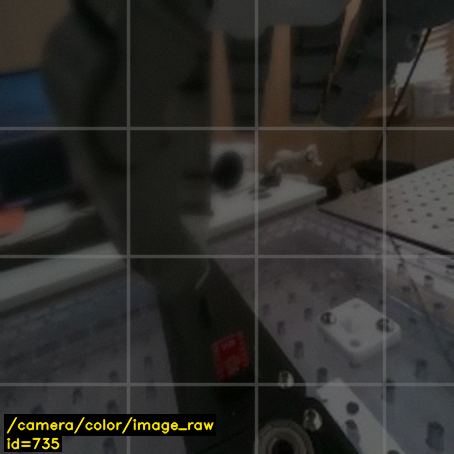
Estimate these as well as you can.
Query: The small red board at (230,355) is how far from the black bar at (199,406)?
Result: 27 millimeters
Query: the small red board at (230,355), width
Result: 19 millimeters
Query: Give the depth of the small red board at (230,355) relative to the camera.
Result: 163 millimeters
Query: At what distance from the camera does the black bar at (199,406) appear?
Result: 156 millimeters
